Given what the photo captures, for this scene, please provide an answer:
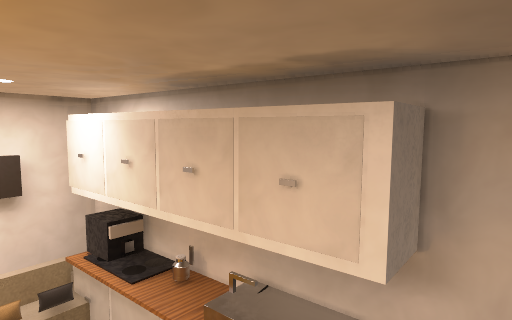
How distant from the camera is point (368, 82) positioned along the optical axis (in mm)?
2421

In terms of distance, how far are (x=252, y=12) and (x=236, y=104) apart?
2.021 meters

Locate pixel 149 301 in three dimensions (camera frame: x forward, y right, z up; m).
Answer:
(3.155, -1.005, -1.335)

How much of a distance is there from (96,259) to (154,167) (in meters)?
1.852

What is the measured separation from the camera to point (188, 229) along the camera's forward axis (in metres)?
3.832

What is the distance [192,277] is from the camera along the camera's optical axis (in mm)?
3664

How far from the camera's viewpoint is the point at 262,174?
224.8cm

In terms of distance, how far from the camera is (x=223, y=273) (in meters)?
3.520

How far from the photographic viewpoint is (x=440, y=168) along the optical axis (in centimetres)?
216.9

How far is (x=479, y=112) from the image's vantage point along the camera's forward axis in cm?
201.6

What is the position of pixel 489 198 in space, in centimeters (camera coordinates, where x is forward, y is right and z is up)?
(201.5, 140.7, -23.2)

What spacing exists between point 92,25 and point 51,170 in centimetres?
405.3

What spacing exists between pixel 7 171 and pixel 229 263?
3.024 meters

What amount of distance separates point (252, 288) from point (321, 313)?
692 millimetres

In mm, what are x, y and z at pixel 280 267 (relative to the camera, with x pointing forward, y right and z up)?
(3043, 223, -978)

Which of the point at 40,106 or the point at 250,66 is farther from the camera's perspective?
the point at 40,106

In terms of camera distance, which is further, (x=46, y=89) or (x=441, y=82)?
(x=46, y=89)

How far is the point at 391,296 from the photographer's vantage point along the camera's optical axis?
2.428 m

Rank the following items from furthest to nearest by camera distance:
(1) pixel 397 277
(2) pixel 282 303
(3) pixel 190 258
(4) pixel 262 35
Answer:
1. (3) pixel 190 258
2. (2) pixel 282 303
3. (1) pixel 397 277
4. (4) pixel 262 35

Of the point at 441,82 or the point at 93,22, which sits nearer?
the point at 93,22

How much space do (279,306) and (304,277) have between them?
0.320m

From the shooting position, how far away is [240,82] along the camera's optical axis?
3.142m

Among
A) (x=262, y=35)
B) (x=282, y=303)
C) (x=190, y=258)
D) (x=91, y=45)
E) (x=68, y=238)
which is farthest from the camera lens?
(x=68, y=238)
